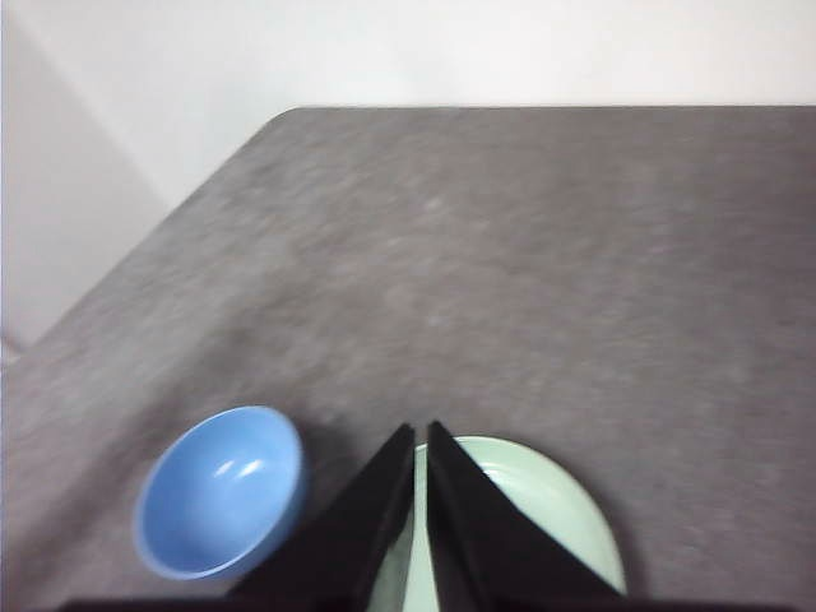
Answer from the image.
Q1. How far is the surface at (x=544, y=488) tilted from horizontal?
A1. 45°

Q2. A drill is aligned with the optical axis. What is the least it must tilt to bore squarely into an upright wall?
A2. 43°

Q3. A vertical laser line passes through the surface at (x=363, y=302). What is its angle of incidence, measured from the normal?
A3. 0°

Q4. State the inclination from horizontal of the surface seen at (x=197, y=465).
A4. 63°

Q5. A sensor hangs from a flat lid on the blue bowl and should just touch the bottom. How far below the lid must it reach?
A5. 54mm

